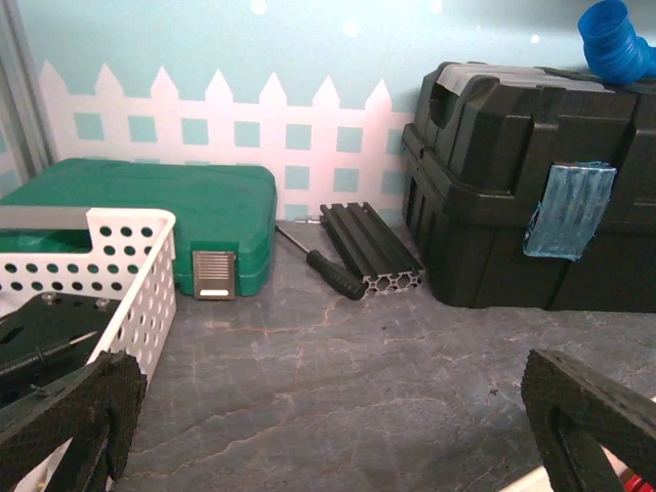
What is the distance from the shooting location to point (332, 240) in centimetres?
43.9

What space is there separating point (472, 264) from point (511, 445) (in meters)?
0.137

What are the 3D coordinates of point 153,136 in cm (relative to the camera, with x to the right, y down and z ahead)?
(-21.6, -13.5, 47.2)

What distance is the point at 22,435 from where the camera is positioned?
0.204 ft

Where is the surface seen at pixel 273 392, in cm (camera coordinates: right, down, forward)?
(-4.1, 9.4, 26.4)

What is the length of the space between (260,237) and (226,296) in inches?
2.26

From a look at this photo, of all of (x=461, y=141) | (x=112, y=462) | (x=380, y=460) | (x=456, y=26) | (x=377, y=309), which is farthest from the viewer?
(x=456, y=26)

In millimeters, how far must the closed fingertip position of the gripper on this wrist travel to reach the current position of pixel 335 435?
163

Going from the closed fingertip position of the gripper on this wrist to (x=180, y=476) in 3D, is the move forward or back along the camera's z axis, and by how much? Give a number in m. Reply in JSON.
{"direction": "forward", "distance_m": 0.116}

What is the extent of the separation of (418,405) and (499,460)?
0.056 meters

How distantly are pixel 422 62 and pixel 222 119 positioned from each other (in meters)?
0.237

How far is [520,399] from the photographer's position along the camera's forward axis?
27.2 centimetres

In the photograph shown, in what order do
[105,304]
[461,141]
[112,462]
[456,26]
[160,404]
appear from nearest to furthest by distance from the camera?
[112,462] < [160,404] < [105,304] < [461,141] < [456,26]

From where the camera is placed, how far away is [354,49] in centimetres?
43.6

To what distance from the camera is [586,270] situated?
1.086 feet

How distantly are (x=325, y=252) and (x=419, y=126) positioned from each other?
167mm

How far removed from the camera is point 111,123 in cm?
46.4

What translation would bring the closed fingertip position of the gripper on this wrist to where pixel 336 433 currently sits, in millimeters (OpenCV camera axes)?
(1, 77, 145)

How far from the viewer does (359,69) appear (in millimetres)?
445

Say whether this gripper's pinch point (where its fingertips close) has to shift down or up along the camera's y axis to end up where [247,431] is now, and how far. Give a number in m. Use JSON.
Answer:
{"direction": "down", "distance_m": 0.075}

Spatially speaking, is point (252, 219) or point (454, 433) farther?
point (252, 219)

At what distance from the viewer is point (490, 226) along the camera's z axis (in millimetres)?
298

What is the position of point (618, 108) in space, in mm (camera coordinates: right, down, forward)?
(198, -99, 275)

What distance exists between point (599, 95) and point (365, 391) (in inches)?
10.42

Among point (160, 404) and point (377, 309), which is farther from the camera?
point (377, 309)

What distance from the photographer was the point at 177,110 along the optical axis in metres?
0.459
